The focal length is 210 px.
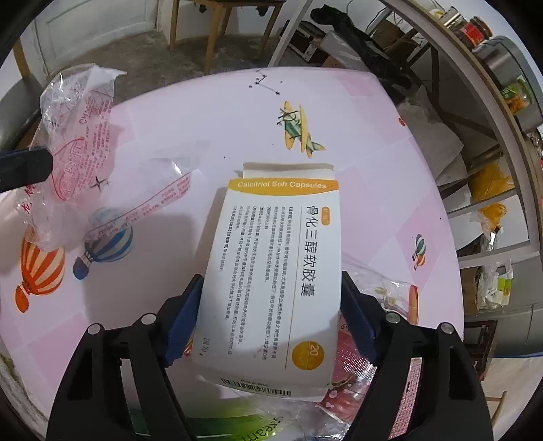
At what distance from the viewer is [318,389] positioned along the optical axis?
0.234 feet

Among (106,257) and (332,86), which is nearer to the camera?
(106,257)

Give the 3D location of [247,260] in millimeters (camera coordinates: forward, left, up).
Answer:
(108, 11, -19)

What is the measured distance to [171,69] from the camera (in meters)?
0.717

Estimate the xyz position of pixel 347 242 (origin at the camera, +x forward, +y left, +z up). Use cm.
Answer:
(19.0, -7.5, -1.7)

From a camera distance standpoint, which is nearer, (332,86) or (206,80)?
(206,80)

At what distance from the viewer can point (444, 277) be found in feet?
0.826

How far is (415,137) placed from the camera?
0.759 m

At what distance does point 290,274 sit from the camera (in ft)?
0.330

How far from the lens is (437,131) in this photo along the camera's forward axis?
67.7 centimetres

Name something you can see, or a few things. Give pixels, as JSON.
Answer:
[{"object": "green packet", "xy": [238, 424]}, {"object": "clear bag", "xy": [390, 288]}, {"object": "torn clear strip", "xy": [153, 204]}]

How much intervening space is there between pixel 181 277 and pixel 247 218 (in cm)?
6.4

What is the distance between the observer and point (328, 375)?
0.073m

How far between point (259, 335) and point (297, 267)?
3.8cm

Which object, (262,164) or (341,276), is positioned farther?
(262,164)

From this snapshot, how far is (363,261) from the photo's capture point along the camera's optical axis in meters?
0.191

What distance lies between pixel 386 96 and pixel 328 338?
48.1 centimetres

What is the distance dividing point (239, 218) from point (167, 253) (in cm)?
6.0
